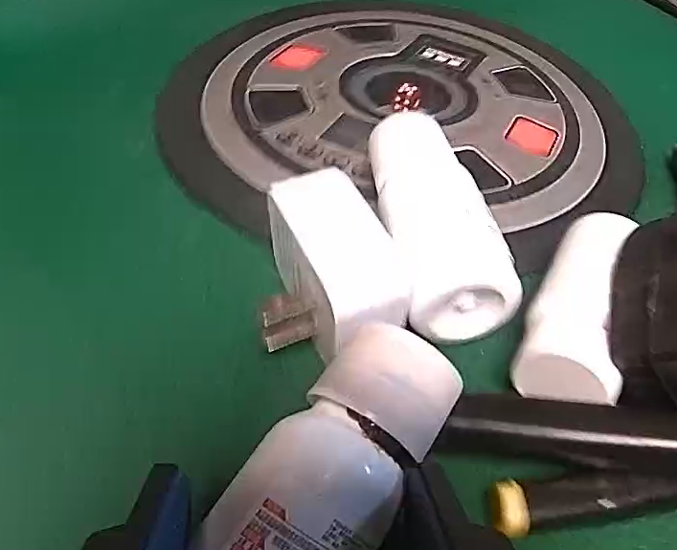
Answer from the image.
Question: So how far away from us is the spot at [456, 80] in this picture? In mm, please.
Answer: 278 mm.

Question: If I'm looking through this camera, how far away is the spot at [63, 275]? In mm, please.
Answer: 190 mm.

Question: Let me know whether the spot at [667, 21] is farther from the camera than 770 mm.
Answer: No.

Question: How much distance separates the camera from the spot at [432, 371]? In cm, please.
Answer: 11.7 cm.

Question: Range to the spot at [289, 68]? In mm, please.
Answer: 280 mm.

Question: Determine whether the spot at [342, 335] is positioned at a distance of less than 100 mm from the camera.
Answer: No.

